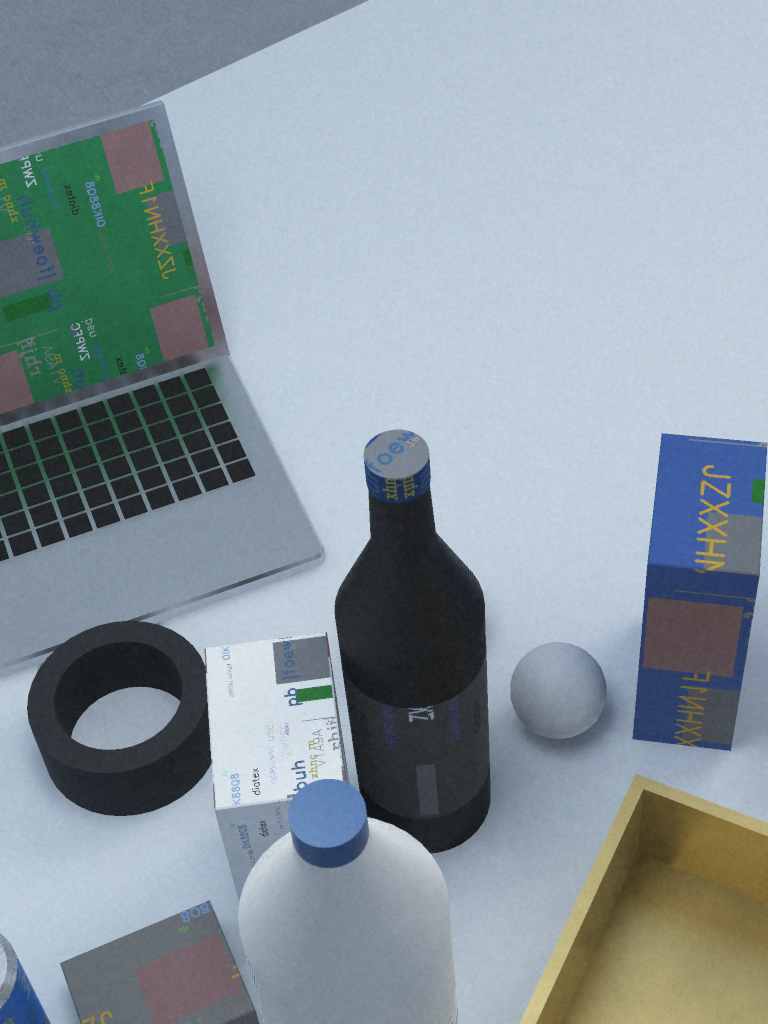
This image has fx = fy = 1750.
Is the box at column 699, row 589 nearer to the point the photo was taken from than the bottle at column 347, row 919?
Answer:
no
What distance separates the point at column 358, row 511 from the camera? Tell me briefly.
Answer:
That's 117 cm.
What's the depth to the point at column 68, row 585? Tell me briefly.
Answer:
Somewhere near 113 cm.
